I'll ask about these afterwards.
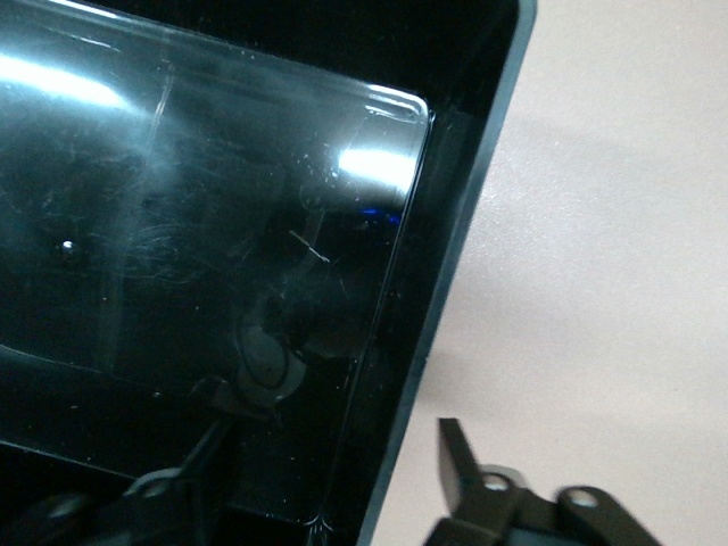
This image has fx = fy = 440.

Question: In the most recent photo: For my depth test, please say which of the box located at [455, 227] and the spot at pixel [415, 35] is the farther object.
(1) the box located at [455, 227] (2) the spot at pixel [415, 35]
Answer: 2

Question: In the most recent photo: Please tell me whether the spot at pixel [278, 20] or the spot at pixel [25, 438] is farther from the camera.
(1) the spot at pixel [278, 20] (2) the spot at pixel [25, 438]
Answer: 2

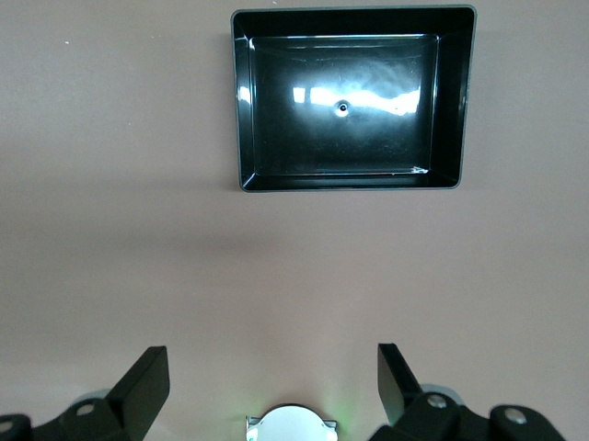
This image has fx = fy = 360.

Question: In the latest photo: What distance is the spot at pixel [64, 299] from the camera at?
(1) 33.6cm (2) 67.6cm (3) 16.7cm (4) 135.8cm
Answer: 2

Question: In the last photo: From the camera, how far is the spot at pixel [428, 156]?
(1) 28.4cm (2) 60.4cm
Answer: 2

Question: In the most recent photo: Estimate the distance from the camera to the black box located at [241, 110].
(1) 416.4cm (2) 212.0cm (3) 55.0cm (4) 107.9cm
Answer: 3

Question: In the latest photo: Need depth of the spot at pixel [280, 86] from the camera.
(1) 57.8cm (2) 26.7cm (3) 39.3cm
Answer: 1

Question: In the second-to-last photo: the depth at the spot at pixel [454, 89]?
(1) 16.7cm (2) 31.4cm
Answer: 1

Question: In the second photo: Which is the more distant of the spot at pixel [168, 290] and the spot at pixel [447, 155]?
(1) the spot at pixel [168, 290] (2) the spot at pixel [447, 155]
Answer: 1

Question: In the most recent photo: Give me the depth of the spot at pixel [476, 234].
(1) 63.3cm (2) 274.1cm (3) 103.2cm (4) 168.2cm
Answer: 1

